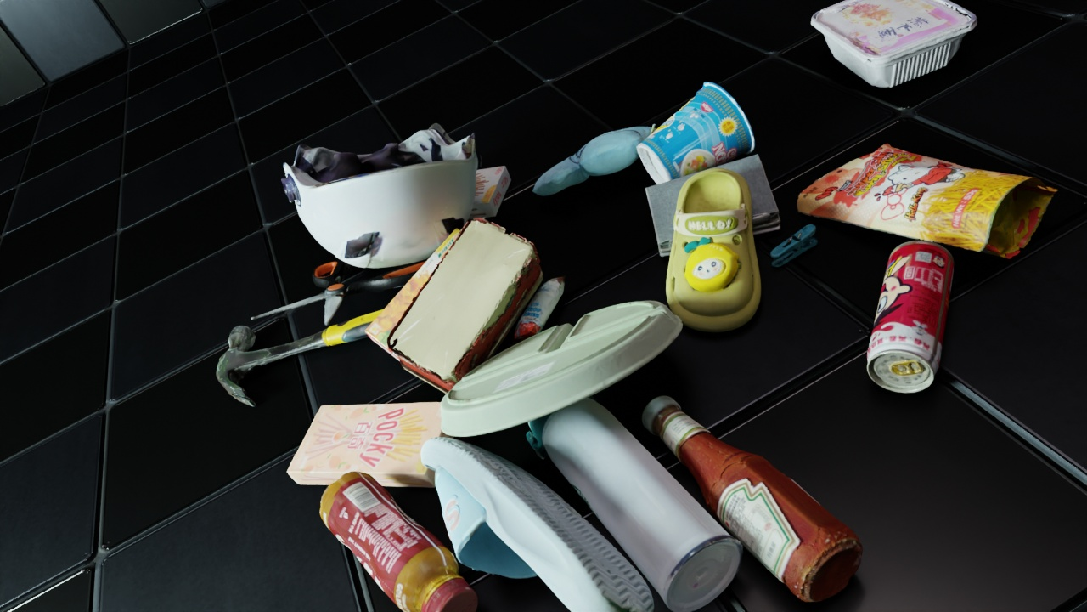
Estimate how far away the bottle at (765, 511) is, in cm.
59.0
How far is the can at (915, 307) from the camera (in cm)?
65.3
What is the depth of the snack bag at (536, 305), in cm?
82.2
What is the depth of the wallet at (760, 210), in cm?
85.2
